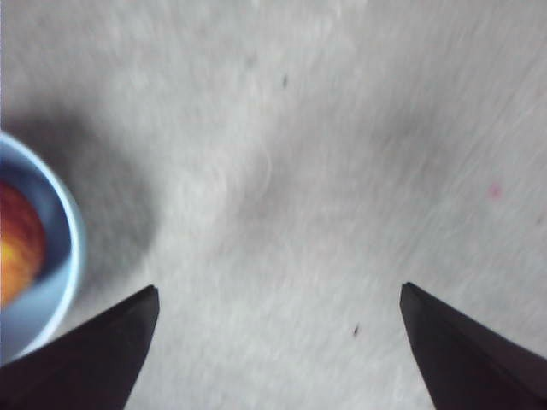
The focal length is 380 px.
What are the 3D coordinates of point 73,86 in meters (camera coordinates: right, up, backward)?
(-0.119, 0.068, -0.223)

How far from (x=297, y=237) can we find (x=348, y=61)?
11.7cm

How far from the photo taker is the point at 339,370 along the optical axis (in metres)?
0.24

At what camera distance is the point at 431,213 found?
0.25m

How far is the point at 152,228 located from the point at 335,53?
15.7cm

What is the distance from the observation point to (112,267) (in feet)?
0.73

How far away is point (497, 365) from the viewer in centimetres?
7.6

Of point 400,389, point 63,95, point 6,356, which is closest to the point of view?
point 6,356

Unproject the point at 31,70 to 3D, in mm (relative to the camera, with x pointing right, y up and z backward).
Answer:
(-142, 76, -220)

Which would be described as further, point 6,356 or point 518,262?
point 518,262

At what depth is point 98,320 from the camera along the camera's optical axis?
0.320ft

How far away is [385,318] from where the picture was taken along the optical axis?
0.24m

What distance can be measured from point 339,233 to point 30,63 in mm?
207

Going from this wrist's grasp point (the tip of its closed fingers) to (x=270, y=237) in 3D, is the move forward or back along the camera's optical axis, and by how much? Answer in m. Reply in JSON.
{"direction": "forward", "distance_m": 0.113}

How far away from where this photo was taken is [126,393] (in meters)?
0.10

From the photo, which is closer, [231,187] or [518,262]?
[231,187]

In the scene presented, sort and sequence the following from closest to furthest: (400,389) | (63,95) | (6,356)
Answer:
1. (6,356)
2. (63,95)
3. (400,389)

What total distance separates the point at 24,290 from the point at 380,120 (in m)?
0.22

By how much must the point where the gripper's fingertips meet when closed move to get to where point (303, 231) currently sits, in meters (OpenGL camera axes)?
(0.014, 0.012, -0.116)

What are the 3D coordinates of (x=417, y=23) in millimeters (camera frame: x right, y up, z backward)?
(90, 119, -255)

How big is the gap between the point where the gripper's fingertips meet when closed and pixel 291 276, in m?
0.12

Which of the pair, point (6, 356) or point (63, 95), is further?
point (63, 95)

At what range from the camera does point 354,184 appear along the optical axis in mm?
245

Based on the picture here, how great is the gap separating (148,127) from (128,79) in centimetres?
3.0

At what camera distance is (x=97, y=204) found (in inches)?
8.76

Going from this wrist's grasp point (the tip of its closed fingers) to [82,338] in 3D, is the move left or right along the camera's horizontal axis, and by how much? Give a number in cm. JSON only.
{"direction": "left", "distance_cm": 4.6}

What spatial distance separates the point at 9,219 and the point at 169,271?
0.277 feet
